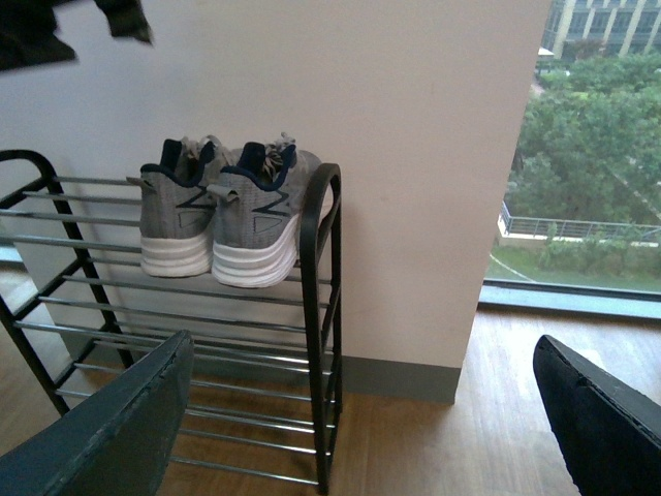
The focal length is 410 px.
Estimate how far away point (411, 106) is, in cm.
52.5
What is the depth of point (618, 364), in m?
1.00
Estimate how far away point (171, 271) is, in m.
0.44
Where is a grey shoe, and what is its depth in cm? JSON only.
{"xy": [178, 204], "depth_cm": 41.1}
